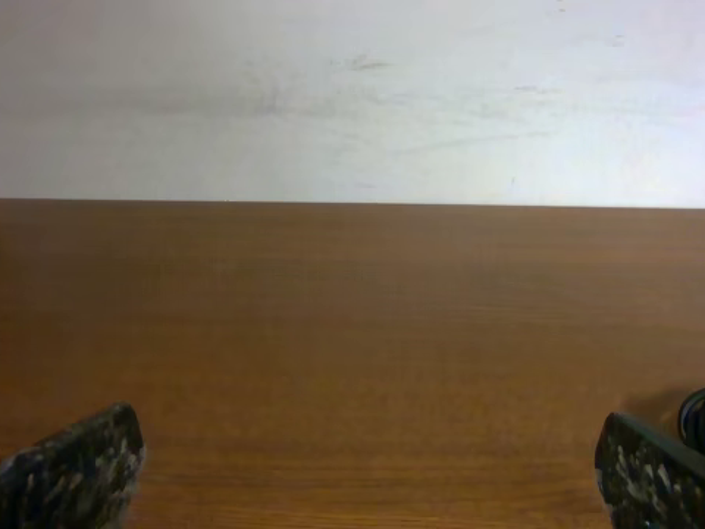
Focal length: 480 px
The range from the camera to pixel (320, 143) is fifty-nine centimetres.
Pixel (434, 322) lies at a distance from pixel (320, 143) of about thirty centimetres.
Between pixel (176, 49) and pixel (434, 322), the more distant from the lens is pixel (176, 49).
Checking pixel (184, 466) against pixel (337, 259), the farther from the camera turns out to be pixel (337, 259).
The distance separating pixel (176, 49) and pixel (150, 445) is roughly forty-five centimetres.
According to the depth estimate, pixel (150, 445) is thirty-one centimetres from the camera.
